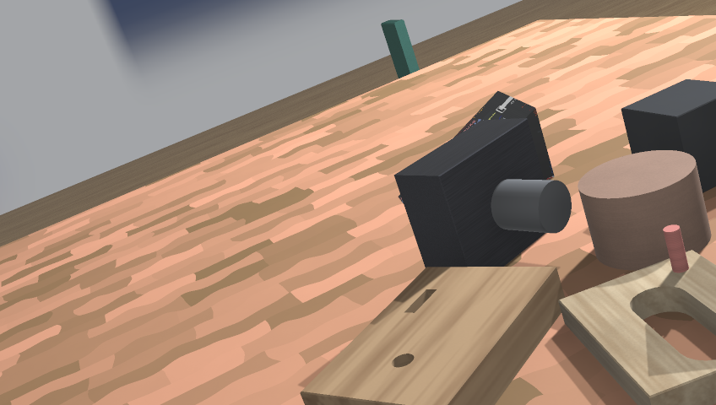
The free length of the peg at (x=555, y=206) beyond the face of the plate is 29 mm.
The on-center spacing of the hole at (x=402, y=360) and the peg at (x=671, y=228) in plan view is 120 mm.
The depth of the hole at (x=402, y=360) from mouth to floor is 4 mm.
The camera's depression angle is 18°.
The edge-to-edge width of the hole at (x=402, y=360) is 9 mm.
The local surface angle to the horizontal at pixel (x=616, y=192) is 0°.
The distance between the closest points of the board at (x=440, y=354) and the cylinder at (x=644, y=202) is 34 mm.
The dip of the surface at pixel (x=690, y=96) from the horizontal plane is 0°.
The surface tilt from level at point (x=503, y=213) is 84°.
